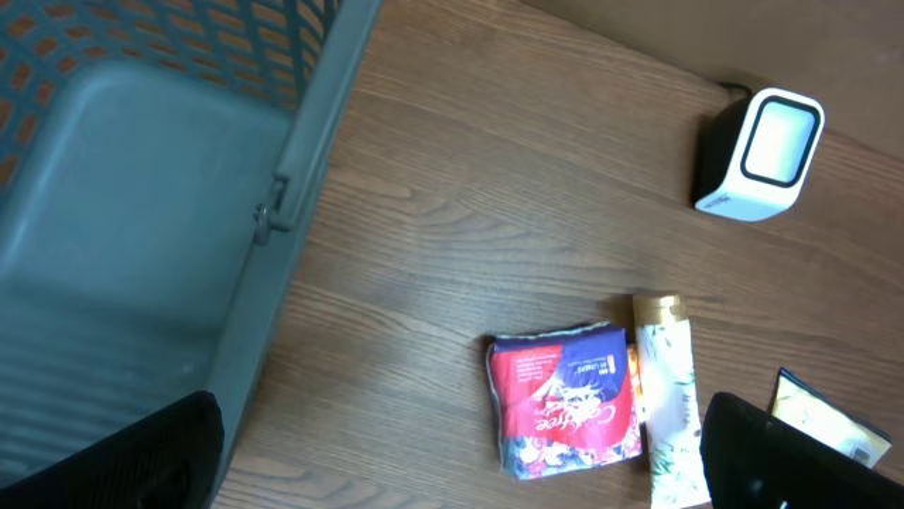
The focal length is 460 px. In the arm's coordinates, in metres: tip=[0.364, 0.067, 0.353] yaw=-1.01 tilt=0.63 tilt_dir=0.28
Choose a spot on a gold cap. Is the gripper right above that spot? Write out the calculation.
Gold cap: at (657, 308)
Where the gripper would land: (377, 344)
Error right in the image ~ 0.263 m
Error up in the image ~ 0.038 m
Image right, in the arm's axes = (cos(yaw), sin(yaw)) = (cos(-1.01), sin(-1.01)) = (0.532, -0.847)
Image up, in the arm's axes = (-sin(yaw), cos(yaw)) = (0.847, 0.532)
Move = error right * image right + error up * image up = 0.263 * (0.532, -0.847) + 0.038 * (0.847, 0.532) = (0.172, -0.203) m
New position = tip + move = (0.364, 0.067) + (0.172, -0.203) = (0.536, -0.136) m
Distance to move = sqrt(0.172**2 + (-0.203)**2) = 0.266 m
Lined up (within 0.02 m)? 0.266 >= 0.02, so no
